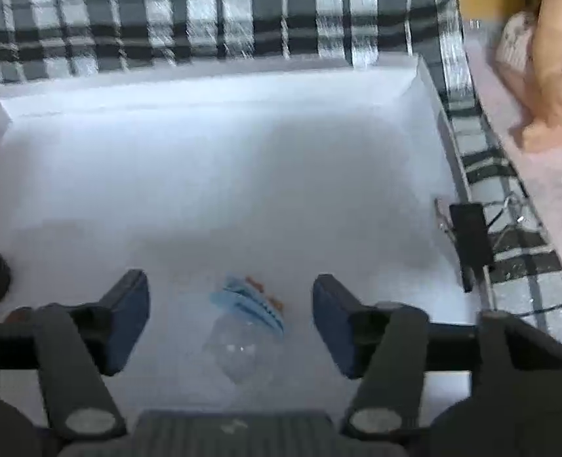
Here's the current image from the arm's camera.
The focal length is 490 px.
Which one is farther, camera-wise: point <233, 0> or point <6, 343>? Answer in a sentence. -> Point <233, 0> is further away.
In terms of distance to the camera, which is greater: point <112, 447> or point <496, 143>? Tell me briefly. -> Probably point <496, 143>.
Which one is closer to the lens, point <67, 396> or point <221, 101>, in this image? Answer in a sentence. -> Point <67, 396> sits closer.
